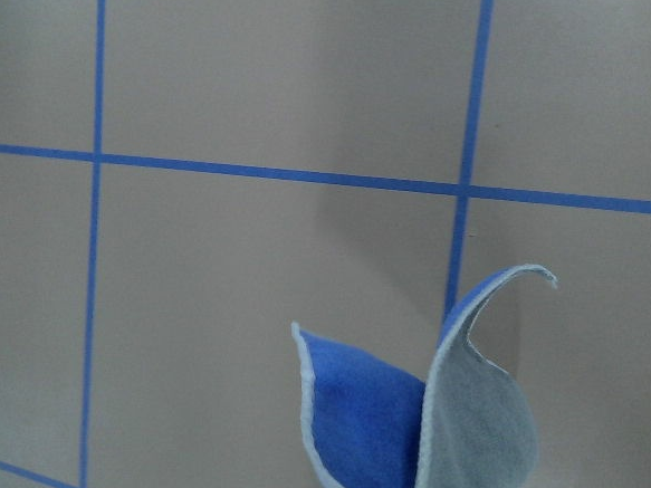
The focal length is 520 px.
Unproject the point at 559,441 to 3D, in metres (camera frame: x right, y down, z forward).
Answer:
(0.199, 0.168, 0.440)

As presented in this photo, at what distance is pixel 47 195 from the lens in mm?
592

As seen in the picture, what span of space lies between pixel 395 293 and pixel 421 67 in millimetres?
201

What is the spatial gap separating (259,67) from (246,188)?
117 mm

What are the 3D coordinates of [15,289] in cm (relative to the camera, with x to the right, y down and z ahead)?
(-37.4, 5.5, 61.8)

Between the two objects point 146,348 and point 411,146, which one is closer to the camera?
point 411,146

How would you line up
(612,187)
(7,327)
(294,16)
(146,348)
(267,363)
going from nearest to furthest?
(612,187) < (294,16) < (267,363) < (146,348) < (7,327)

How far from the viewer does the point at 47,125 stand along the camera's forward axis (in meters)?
0.584

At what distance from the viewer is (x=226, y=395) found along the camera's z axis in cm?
53.8

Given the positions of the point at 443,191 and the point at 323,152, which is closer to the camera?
the point at 443,191

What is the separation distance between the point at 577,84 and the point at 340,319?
286 millimetres

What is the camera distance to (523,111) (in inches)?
16.91

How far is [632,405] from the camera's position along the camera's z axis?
42.1 centimetres

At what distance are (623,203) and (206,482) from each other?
0.487 metres

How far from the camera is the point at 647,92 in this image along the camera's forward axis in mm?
401

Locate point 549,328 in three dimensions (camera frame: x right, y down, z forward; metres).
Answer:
(0.189, 0.071, 0.436)

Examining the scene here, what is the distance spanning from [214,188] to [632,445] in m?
0.438

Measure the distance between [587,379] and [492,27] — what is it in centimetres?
30.3

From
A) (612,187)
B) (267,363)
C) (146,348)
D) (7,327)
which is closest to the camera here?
(612,187)

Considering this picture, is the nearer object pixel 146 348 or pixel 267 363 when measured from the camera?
pixel 267 363

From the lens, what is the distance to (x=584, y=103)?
41.5 cm

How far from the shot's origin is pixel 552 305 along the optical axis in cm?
43.4

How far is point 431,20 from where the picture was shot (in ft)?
1.465
